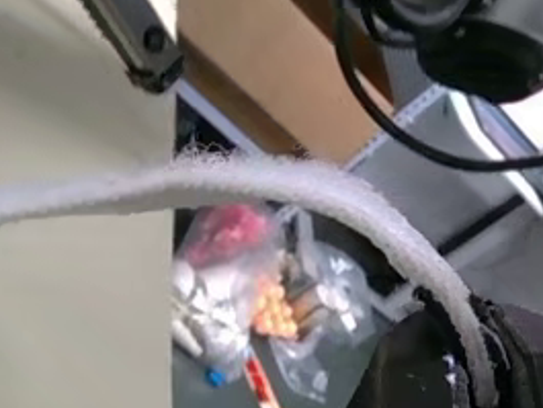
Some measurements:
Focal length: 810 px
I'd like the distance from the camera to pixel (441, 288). 8.0 centimetres
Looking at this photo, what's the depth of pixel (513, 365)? 7.7 centimetres
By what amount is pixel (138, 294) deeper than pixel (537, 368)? 18.3 centimetres
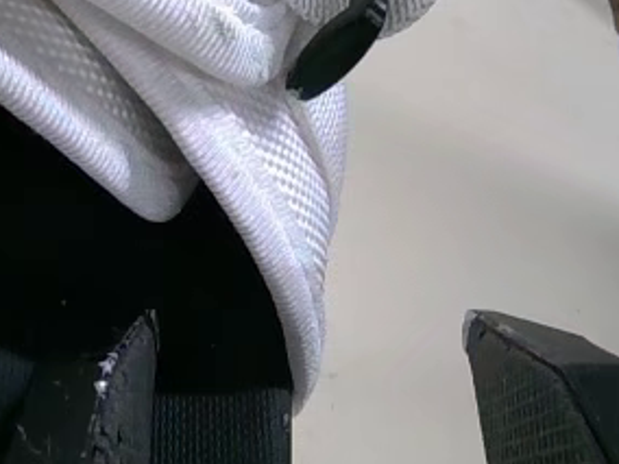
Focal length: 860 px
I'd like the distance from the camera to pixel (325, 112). 10.0 centimetres
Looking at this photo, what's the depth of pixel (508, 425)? 8.9 centimetres
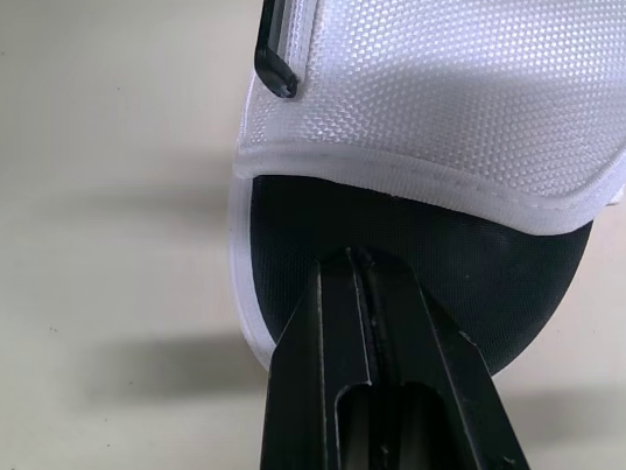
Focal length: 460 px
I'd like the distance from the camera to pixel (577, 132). 9.2 centimetres
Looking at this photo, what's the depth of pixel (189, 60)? 12.8 centimetres
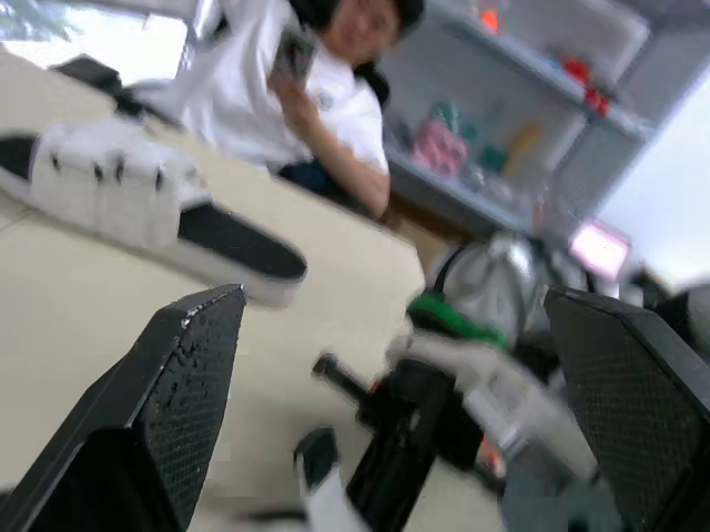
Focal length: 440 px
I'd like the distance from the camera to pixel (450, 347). 22.2 centimetres
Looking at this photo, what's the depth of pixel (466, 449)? 21.5 centimetres
